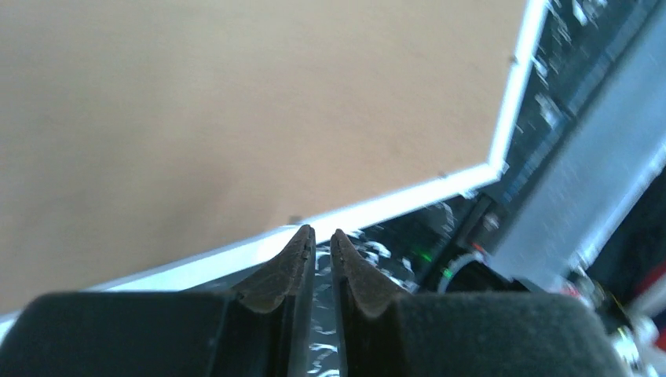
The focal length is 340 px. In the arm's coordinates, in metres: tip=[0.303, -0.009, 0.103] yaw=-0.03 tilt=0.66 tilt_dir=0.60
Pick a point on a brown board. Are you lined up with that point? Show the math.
Brown board: pixel (209, 119)
Where the gripper would land, going straight down: (260, 173)
Error right in the image ≈ -0.024 m
Error up in the image ≈ 0.036 m
Image right, in the arm's axes = (cos(yaw), sin(yaw)) = (cos(-0.03), sin(-0.03)) = (1.000, -0.030)
Image up, in the arm's axes = (-sin(yaw), cos(yaw)) = (0.030, 1.000)
Move = error right · image right + error up · image up = -0.024 · (1.000, -0.030) + 0.036 · (0.030, 1.000) = (-0.023, 0.037) m
Target = tip + move = (0.303, -0.009) + (-0.023, 0.037) = (0.280, 0.028) m
Length of the move = √((-0.023)² + 0.037²) = 0.044 m
Lined up (within 0.02 m)? 0.044 ≥ 0.02, so no
